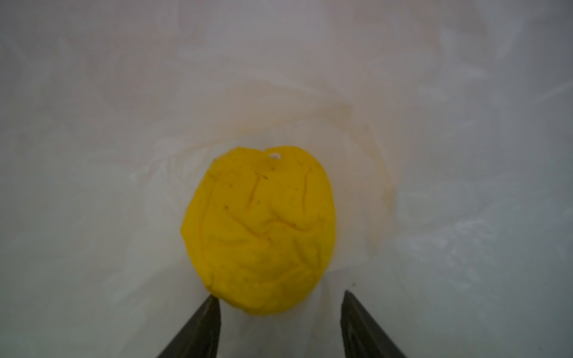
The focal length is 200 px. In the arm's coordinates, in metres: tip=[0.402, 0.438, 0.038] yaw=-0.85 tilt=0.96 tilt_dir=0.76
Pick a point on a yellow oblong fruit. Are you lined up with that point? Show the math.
Yellow oblong fruit: pixel (259, 225)
Where the gripper would land, going straight down: (284, 302)
Gap right in the picture ≈ -0.010 m
Gap up in the picture ≈ 0.028 m
Picture right, in the arm's axes = (cos(yaw), sin(yaw)) = (cos(-0.85), sin(-0.85)) = (0.660, -0.751)
Picture up, in the arm's axes = (-sin(yaw), cos(yaw)) = (0.751, 0.660)
Move = gap right * picture right + gap up * picture up = -0.010 * (0.660, -0.751) + 0.028 * (0.751, 0.660) = (0.014, 0.026) m
Goal = tip + move = (0.402, 0.438) + (0.014, 0.026) = (0.416, 0.464) m
Distance to move = sqrt(0.014^2 + 0.026^2) = 0.030 m
Lined up (within 0.02 m)? 0.030 >= 0.02, so no
